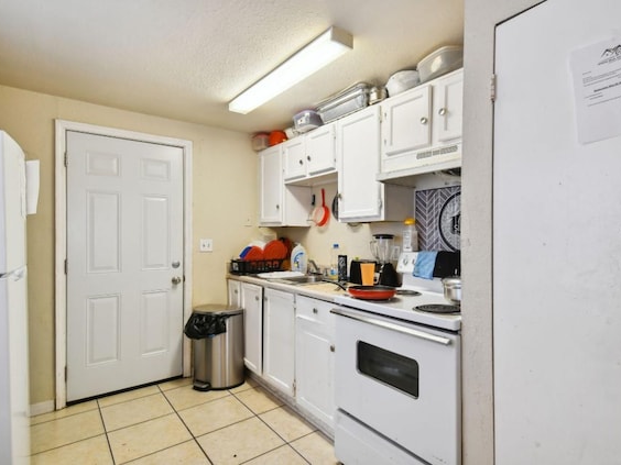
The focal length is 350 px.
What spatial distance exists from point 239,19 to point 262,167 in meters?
1.87

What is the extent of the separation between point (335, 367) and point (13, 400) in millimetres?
1435

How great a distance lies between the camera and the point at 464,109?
1.29 metres

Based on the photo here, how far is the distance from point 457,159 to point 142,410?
8.95 feet

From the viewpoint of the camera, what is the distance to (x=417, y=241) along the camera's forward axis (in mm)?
2309

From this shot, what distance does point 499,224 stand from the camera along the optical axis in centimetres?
118

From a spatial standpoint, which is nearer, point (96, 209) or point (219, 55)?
point (219, 55)

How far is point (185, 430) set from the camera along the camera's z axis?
2318mm

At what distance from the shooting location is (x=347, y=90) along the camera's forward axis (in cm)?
239

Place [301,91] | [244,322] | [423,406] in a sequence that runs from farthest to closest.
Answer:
[244,322] > [301,91] > [423,406]

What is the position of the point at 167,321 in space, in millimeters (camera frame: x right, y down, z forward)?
(-1244, 782, 3116)

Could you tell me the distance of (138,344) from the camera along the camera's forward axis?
2983mm

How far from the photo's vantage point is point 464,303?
51.5 inches

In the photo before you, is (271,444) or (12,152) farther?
(271,444)

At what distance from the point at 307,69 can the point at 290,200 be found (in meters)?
1.35

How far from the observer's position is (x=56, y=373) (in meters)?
2.67

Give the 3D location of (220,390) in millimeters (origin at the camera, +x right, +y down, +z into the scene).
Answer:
(-732, 1303, 2899)

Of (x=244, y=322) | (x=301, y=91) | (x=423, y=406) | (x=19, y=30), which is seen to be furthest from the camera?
(x=244, y=322)

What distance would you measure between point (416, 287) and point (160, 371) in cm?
233

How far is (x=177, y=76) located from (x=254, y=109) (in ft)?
2.19

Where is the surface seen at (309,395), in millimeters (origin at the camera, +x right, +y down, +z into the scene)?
(1, 1060, 2265)

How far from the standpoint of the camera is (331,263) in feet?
10.1
